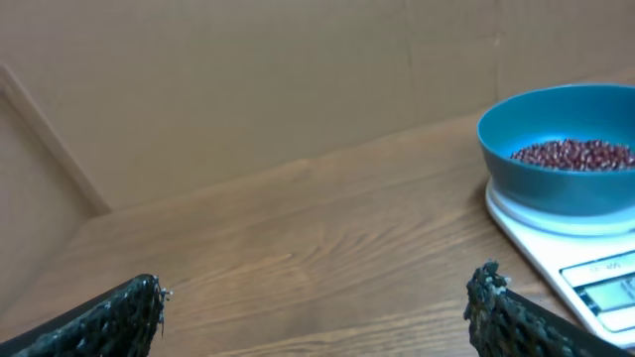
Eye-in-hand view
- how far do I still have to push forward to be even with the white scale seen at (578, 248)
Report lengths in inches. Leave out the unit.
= 6.1
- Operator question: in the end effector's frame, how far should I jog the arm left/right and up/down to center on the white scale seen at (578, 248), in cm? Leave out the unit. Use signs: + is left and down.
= (-23.0, 10.6)
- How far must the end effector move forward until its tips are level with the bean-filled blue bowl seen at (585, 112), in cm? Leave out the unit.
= 28.2
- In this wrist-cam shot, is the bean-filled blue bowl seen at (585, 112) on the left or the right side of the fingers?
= right
